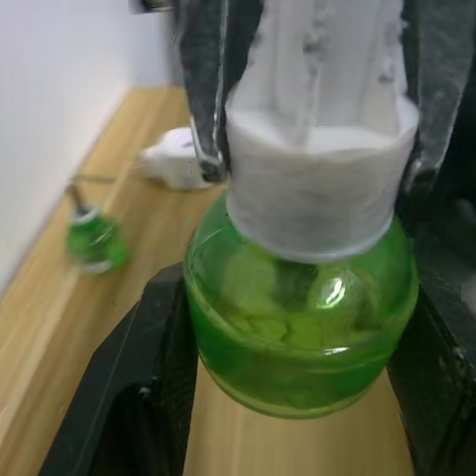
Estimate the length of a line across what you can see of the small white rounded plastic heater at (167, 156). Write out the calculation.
Real size ~ 5.1 cm
Edges: (160, 136), (179, 189)
Size in pixels = sqrt((179 - 160)**2 + (189 - 136)**2) = 56 px
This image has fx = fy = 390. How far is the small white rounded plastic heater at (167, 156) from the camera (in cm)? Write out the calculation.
Depth = focal length * real size / size in pixels = 390 * 5.1 / 56 = 35.5 cm
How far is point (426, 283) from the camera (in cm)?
7.2
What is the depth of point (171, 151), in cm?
34.4
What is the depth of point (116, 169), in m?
0.400
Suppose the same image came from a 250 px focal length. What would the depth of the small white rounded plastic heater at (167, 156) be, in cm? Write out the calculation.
Depth = focal length * real size / size in pixels = 250 * 5.1 / 56 = 22.8 cm
